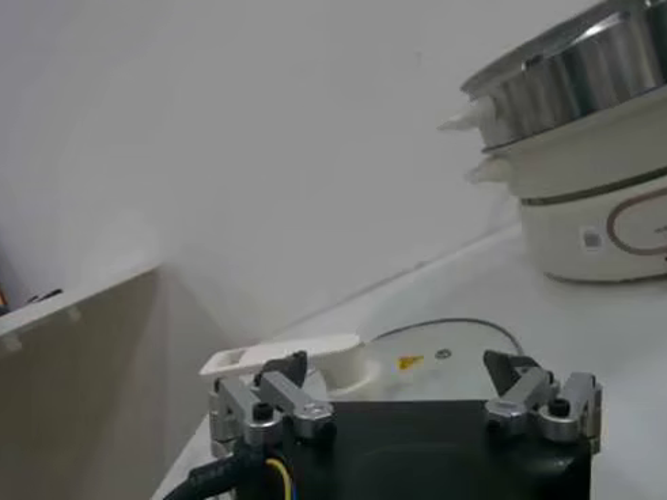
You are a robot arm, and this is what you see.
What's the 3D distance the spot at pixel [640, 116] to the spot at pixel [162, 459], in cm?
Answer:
94.9 centimetres
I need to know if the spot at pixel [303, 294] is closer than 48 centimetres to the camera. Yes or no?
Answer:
no
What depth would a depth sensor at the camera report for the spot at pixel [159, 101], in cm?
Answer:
77.5 centimetres
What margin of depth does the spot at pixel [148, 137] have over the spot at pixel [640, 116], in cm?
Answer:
48.7 centimetres
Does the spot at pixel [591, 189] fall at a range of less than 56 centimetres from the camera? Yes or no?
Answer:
yes
